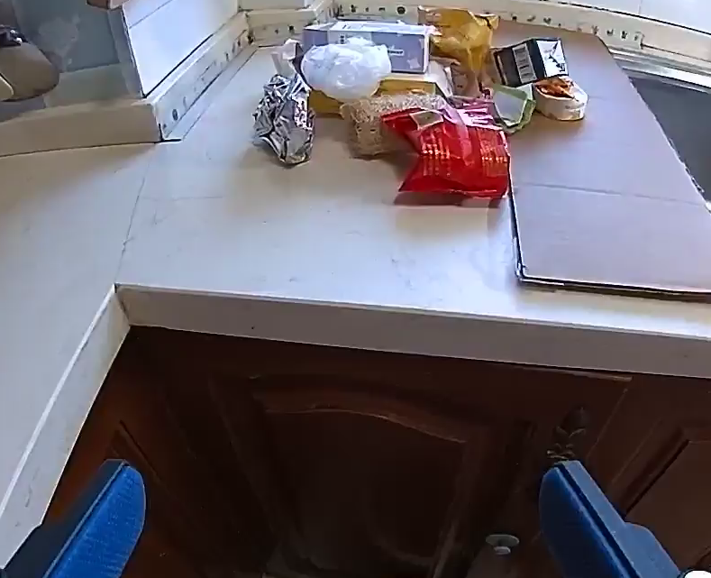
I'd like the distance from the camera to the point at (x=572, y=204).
36.7 cm.

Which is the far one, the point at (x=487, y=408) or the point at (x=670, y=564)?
The point at (x=487, y=408).

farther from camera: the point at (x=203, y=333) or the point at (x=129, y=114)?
The point at (x=129, y=114).

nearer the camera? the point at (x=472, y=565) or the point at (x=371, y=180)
The point at (x=371, y=180).

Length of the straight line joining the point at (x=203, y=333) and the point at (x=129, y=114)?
22.4 cm.

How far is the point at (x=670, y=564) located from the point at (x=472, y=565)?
63.2 cm.

